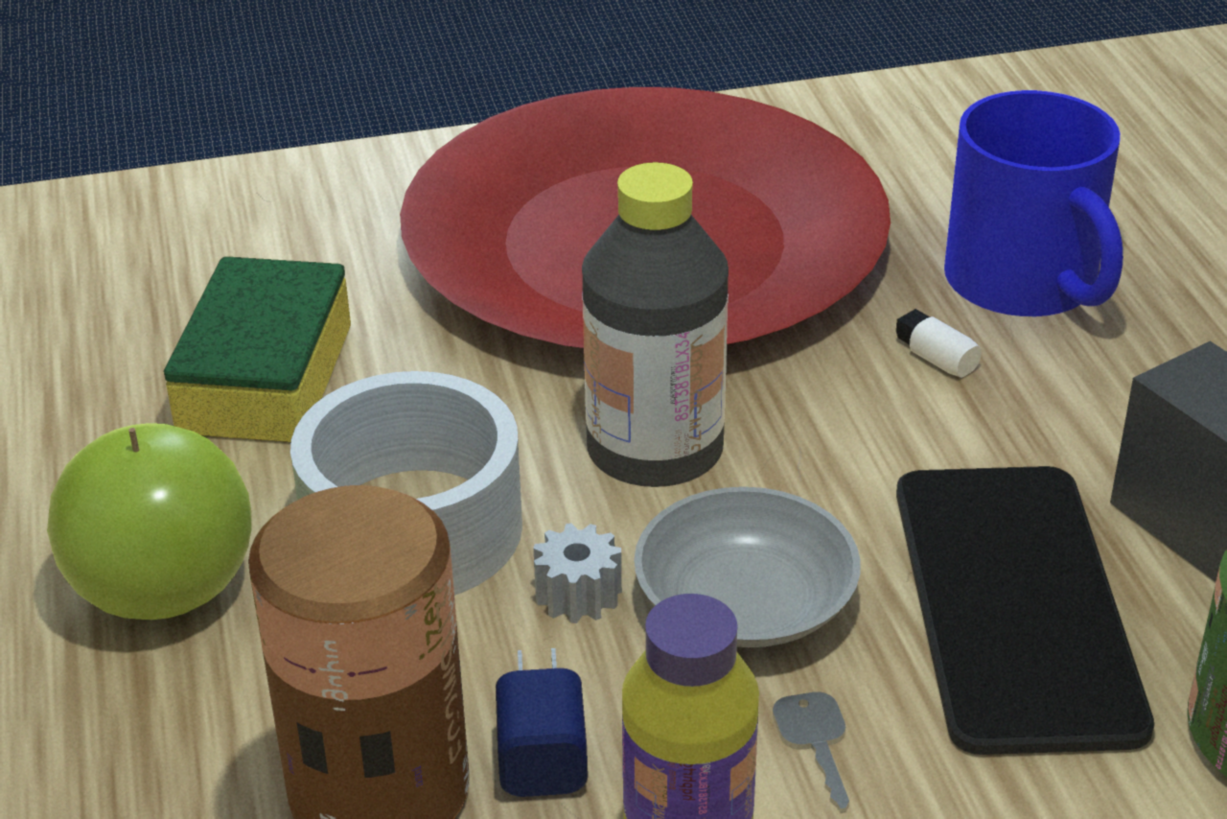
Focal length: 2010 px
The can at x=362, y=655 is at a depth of 64.6cm.
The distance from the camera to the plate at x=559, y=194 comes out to 104.8cm.
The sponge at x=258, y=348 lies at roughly 89.0cm from the camera.
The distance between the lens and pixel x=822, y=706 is 76.1cm.
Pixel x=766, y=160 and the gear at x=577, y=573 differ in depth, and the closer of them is the gear at x=577, y=573.
